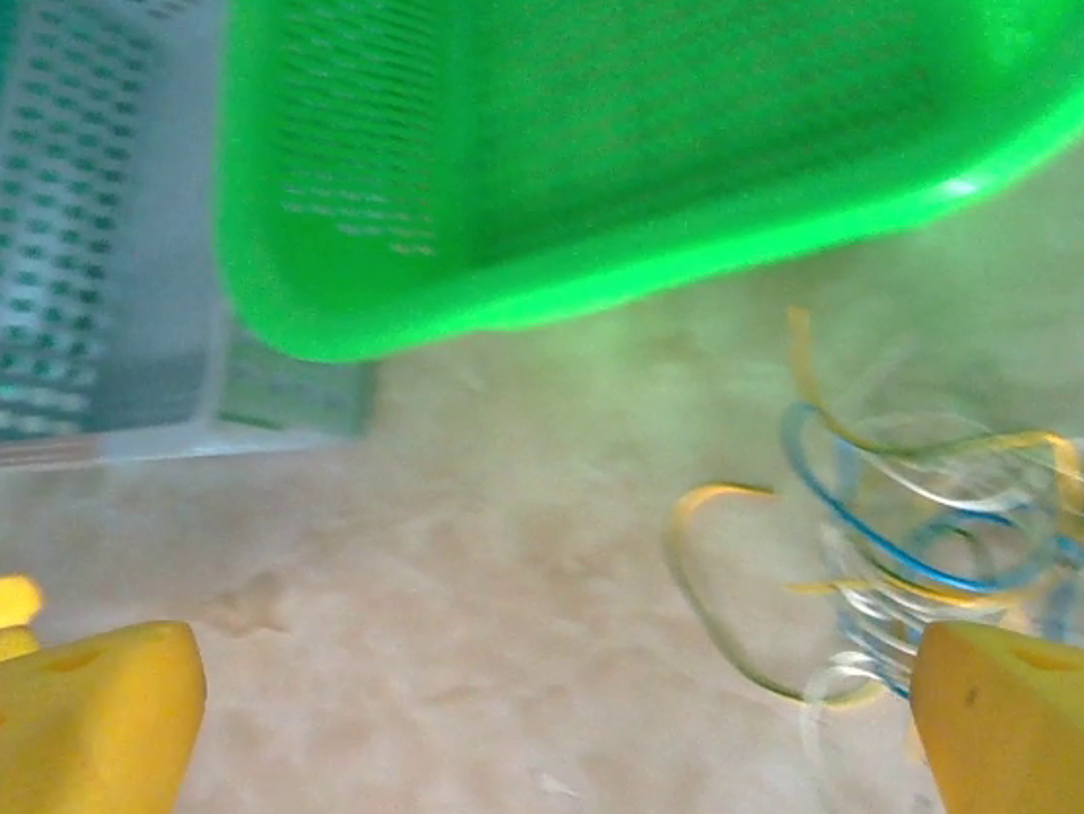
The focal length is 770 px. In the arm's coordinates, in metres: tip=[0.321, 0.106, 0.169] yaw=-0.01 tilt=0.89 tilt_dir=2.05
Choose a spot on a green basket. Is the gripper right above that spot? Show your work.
Green basket: pixel (521, 108)
Going straight down, the gripper lands at: (827, 632)
Offset right in the image ≈ -0.100 m
Offset up in the image ≈ 0.209 m
Image right, in the arm's axes = (cos(yaw), sin(yaw)) = (cos(-0.01), sin(-0.01)) = (1.000, -0.010)
Image up, in the arm's axes = (-sin(yaw), cos(yaw)) = (0.010, 1.000)
Move = offset right * image right + offset up * image up = -0.100 * (1.000, -0.010) + 0.209 * (0.010, 1.000) = (-0.098, 0.210) m
Goal = tip + move = (0.321, 0.106) + (-0.098, 0.210) = (0.223, 0.316) m
Distance to move = sqrt((-0.098)^2 + 0.210^2) = 0.232 m
Lined up (within 0.02 m)? 0.232 >= 0.02, so no
